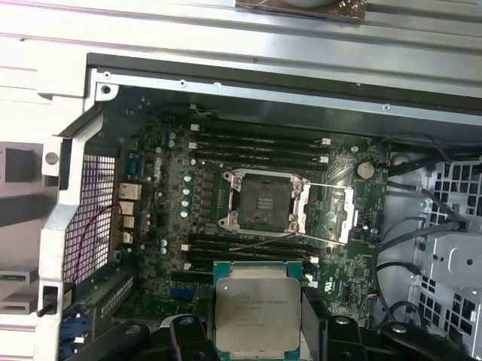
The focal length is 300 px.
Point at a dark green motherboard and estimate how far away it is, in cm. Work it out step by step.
Location: (230, 186)
Edge pixels: (134, 218), (381, 221)
Apparent size = sqrt((381 - 134)^2 + (221 - 218)^2) = 247 px
Physical size: about 29.4 cm
Distance from the camera = focal length * physical size / apparent size = 300 * 29.4 / 247 = 35.7 cm
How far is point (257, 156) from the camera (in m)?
0.35
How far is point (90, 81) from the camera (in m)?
0.20
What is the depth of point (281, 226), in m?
0.35
